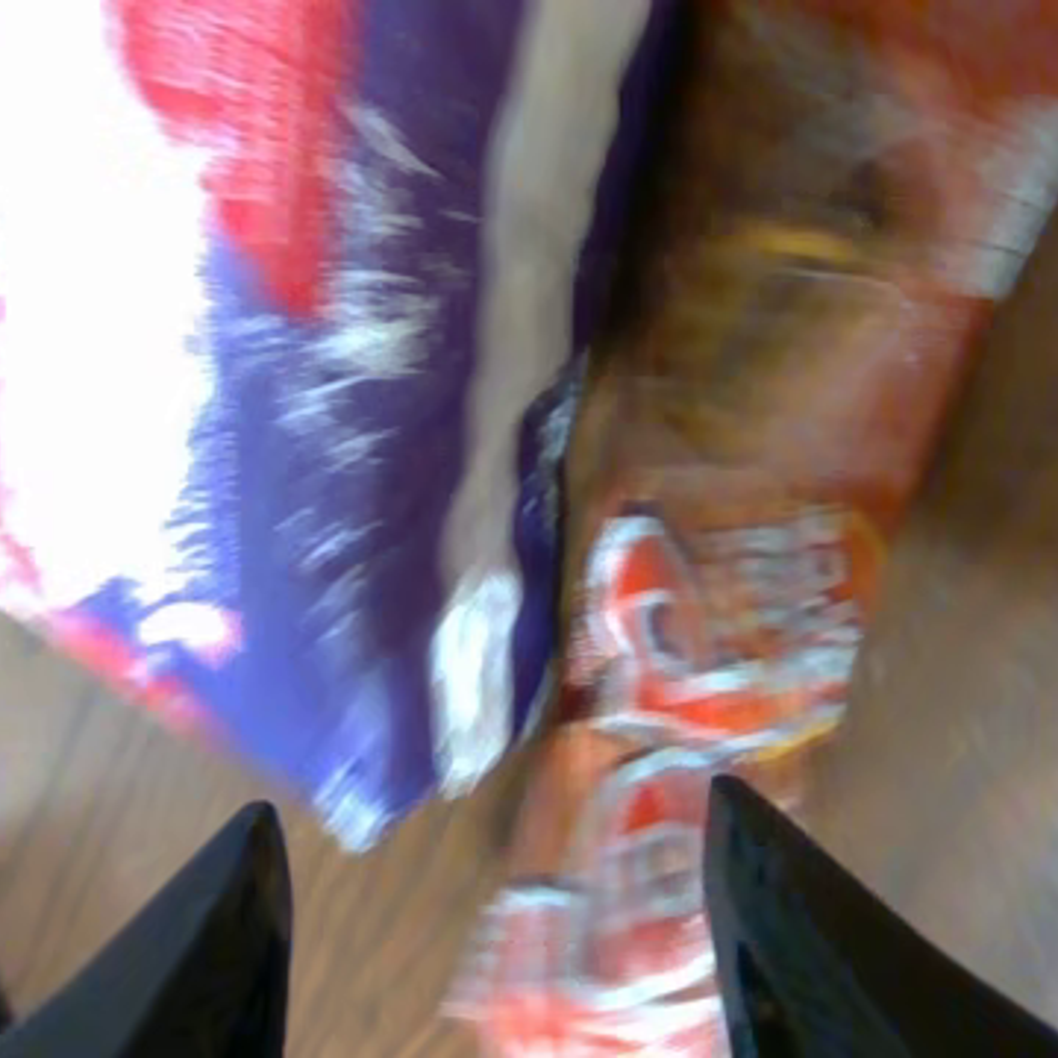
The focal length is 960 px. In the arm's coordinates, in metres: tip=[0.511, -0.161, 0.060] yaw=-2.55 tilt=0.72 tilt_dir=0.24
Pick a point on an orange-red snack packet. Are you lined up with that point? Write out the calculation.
Orange-red snack packet: pixel (771, 592)
Where the gripper would land if lowered straight down: (683, 731)
Offset right in the image ≈ 0.011 m
Offset up in the image ≈ 0.022 m
Image right, in the arm's axes = (cos(yaw), sin(yaw)) = (cos(-2.55), sin(-2.55)) = (-0.830, -0.558)
Image up, in the arm's axes = (-sin(yaw), cos(yaw)) = (0.558, -0.830)
Move = offset right × image right + offset up × image up = 0.011 × (-0.830, -0.558) + 0.022 × (0.558, -0.830) = (0.003, -0.024) m
Goal = tip + move = (0.511, -0.161) + (0.003, -0.024) = (0.514, -0.185) m
Distance to move = √(0.003² + (-0.024)²) = 0.024 m
Lined up (within 0.02 m)? 0.024 ≥ 0.02, so no
